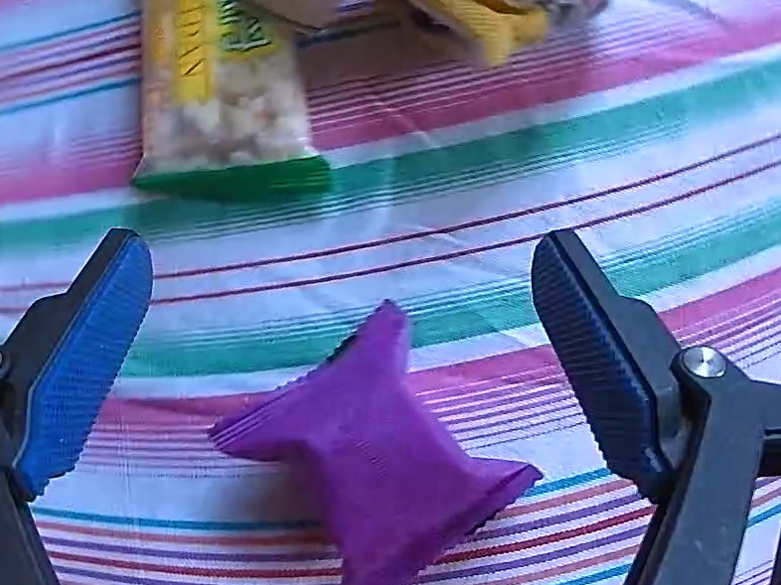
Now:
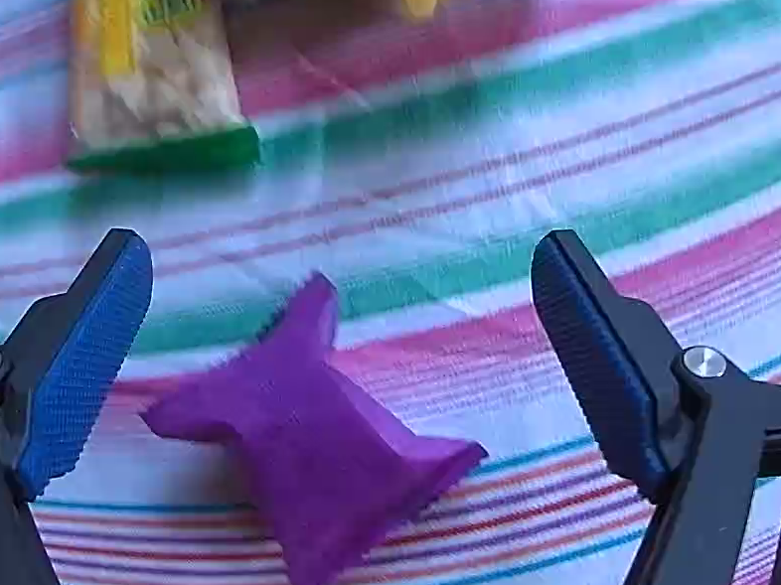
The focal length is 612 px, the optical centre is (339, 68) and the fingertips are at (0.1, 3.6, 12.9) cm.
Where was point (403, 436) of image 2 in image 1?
[460, 458]
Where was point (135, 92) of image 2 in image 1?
[211, 118]
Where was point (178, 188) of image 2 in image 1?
[244, 212]
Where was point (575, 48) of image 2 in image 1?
[630, 100]
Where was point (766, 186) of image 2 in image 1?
out of view
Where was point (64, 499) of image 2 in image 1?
[106, 514]
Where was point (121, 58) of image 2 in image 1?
[197, 83]
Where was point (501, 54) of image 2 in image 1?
[563, 102]
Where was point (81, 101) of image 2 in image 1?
[153, 123]
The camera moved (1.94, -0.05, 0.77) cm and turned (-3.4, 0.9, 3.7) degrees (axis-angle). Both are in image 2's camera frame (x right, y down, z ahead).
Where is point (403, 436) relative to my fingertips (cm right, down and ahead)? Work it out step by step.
Same point in image 1: (460, 458)
Lens distortion: too large to triangulate
Estimated depth ≈ 12.2 cm
Right of the camera ≈ 1.5 cm
Down from the camera ≈ 8.5 cm
From the fingertips = (right, down, depth) - fingertips = (1.5, 8.5, 12.2) - (0.1, 3.6, 12.9) = (1.4, 4.9, -0.7) cm
Between the fingers? no
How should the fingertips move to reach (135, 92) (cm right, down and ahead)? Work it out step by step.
Same point in image 1: (211, 118)
Lens distortion: too large to triangulate
Estimated depth ≈ 17.4 cm
Right of the camera ≈ -6.0 cm
Down from the camera ≈ 0.7 cm
From the fingertips = (right, down, depth) - fingertips = (-6.0, 0.7, 17.4) - (0.1, 3.6, 12.9) = (-6.1, -2.9, 4.5) cm
Between the fingers? no
